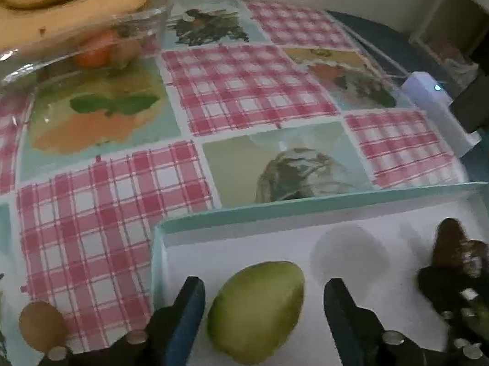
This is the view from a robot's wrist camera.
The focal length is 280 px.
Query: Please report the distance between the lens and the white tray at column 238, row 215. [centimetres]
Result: 13.9
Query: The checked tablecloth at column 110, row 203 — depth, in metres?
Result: 0.145
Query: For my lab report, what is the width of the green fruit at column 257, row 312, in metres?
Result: 0.032
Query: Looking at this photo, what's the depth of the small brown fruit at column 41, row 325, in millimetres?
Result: 94
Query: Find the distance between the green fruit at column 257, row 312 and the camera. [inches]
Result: 3.8
